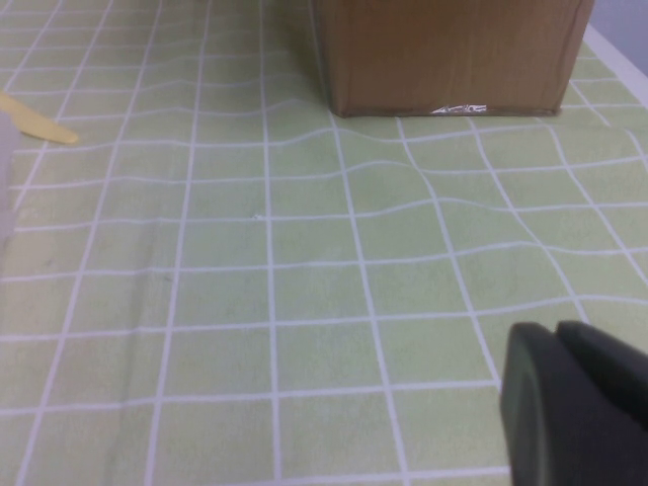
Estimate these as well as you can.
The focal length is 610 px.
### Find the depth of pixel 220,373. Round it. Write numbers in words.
twenty-eight centimetres

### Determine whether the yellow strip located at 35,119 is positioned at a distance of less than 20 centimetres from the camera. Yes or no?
no

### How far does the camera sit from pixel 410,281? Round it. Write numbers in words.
thirty-two centimetres

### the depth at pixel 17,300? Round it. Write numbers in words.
thirty-two centimetres

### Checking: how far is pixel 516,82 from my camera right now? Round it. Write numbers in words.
forty-three centimetres

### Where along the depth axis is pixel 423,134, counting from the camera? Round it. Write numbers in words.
forty-three centimetres

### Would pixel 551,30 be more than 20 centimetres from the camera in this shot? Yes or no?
yes

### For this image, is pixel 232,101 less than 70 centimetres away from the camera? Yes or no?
yes

